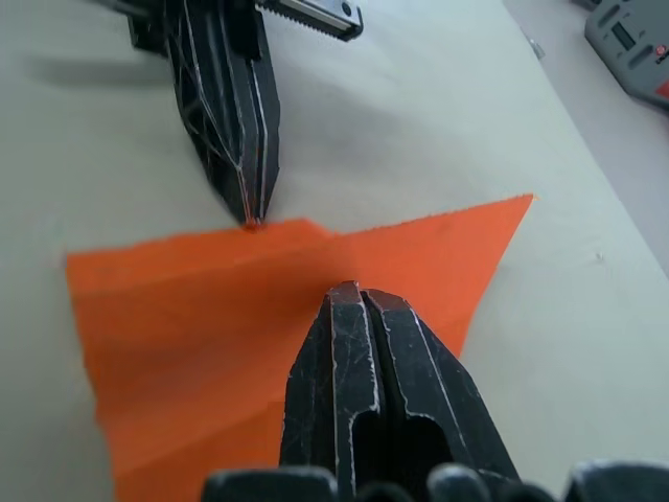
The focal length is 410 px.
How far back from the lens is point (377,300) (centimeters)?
8 centimeters
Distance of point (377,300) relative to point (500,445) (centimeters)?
3 centimeters
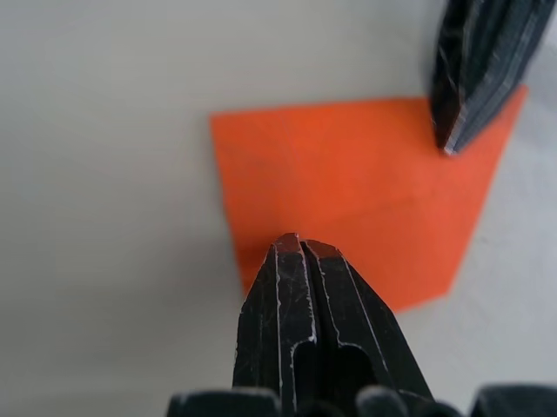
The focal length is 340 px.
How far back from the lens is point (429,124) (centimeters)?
12 centimeters
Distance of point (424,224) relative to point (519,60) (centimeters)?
6 centimeters
